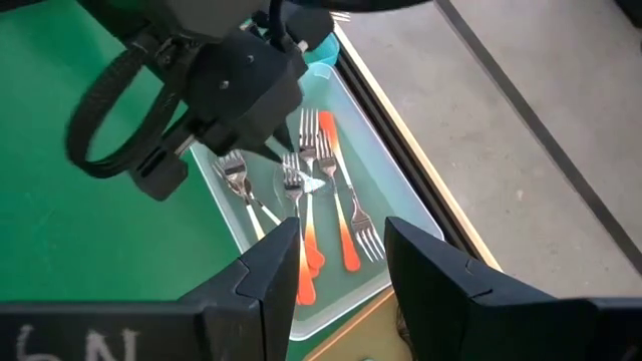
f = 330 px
Input: Relative to where the hand is now, is the silver fork at (231, 169) left or right?
Output: left
Input: Relative to where the hand is now, is the handle at (351, 256) left or right?
Output: right
Input: Along the line the hand is pointing, how far ahead of the fingertips does the silver fork at (231, 169) lie in centimeters? Digits only.
Output: 28.4
Input: With 10 cm more along my pointing direction, would I still be short of the handle at (351, 256)?
Output: Yes.
